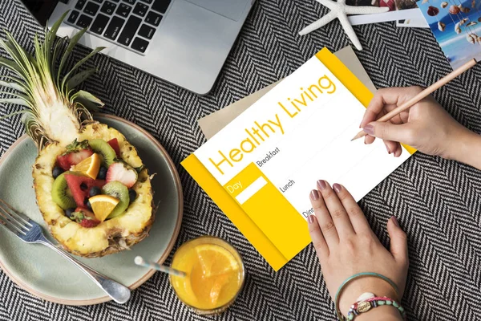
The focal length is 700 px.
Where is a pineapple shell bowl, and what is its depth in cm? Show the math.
Location: (107, 229)
Edge pixels: (50, 144), (130, 246)
Apparent span = √((130 - 50)² + (246 - 144)²) = 130 px
Physical span ≈ 14.7 cm
Depth = focal length × physical span / apparent span = 700 × 14.7 / 130 = 79.2 cm
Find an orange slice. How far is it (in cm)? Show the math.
Location: (216, 260)
Edge pixels: (196, 251), (238, 269)
Apparent span = √((238 - 196)² + (269 - 251)²) = 46 px
Physical span ≈ 5.5 cm
Depth = focal length × physical span / apparent span = 700 × 5.5 / 46 = 83.7 cm
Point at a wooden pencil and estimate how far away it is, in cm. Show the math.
Location: (422, 95)
Edge pixels: (351, 140), (474, 59)
Apparent span = √((474 - 351)² + (140 - 59)²) = 147 px
Physical span ≈ 16.8 cm
Depth = focal length × physical span / apparent span = 700 × 16.8 / 147 = 80.0 cm
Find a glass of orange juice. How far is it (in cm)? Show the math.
Location: (208, 274)
Edge pixels: (204, 236), (211, 314)
Apparent span = √((211 - 204)² + (314 - 236)²) = 78 px
Physical span ≈ 9.2 cm
Depth = focal length × physical span / apparent span = 700 × 9.2 / 78 = 82.6 cm
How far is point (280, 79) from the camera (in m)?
0.91
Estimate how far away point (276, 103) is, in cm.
89.4
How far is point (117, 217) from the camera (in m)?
0.79
